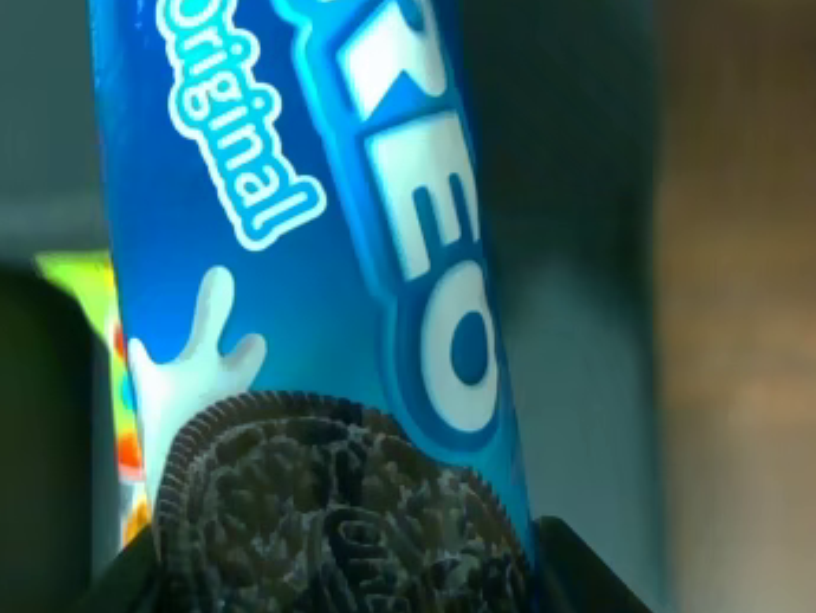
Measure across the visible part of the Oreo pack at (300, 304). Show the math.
Real size ≈ 3.9 cm
Endpoints: (124, 324), (491, 284)
Apparent size = √((491 − 124)² + (324 − 284)²) = 369 px
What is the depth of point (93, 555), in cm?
27.2
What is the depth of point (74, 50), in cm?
20.3
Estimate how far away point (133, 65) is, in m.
0.082
